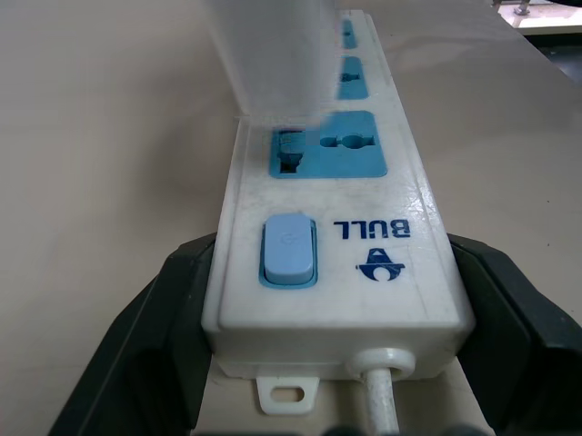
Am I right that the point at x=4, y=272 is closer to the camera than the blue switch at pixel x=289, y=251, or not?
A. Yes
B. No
B
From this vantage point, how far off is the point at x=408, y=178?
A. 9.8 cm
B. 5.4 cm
A
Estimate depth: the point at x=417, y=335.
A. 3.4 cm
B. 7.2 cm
B
